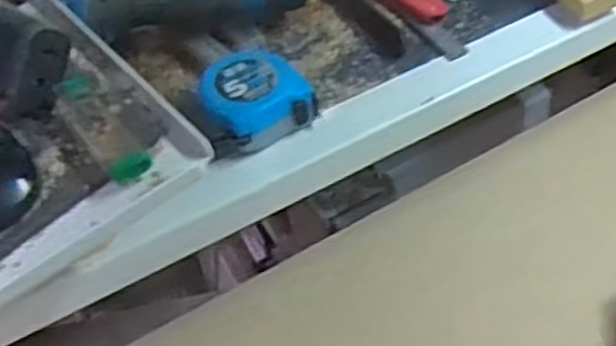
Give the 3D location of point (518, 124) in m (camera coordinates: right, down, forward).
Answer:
(0.298, -0.069, 1.110)

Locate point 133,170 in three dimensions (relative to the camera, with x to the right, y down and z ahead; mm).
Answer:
(-86, -1, 430)

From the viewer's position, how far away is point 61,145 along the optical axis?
456 mm

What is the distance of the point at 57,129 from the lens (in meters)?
0.464

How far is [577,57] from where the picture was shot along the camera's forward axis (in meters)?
0.629

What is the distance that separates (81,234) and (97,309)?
1145mm

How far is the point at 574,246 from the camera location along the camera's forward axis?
0.633 metres

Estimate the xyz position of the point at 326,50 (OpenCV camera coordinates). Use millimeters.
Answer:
(16, -96, 634)

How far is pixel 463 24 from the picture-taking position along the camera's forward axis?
0.637 meters

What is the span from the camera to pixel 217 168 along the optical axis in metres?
0.567

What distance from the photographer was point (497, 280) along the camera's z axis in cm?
61.3

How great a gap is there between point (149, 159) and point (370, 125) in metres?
0.196

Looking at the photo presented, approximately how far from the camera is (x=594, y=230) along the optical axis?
2.091 ft

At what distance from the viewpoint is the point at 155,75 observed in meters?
0.638

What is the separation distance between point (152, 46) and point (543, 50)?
12.22 inches

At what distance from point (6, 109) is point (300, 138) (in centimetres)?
18.6
